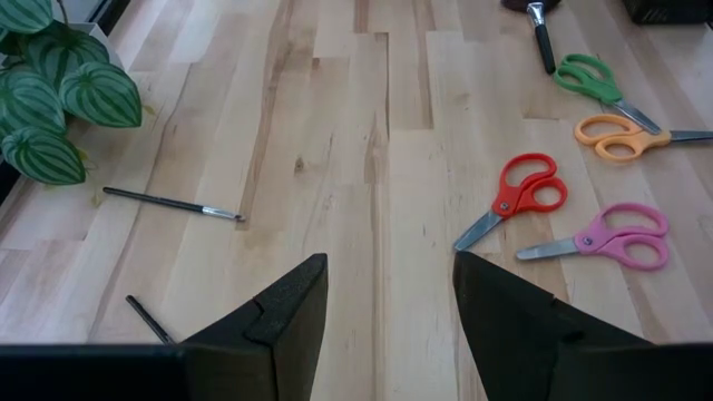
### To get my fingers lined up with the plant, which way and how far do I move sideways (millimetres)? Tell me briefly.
Roughly 268 mm to the left.

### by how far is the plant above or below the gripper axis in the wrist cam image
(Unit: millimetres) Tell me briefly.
Estimate: 52 mm up.

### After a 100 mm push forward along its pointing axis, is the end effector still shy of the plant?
yes

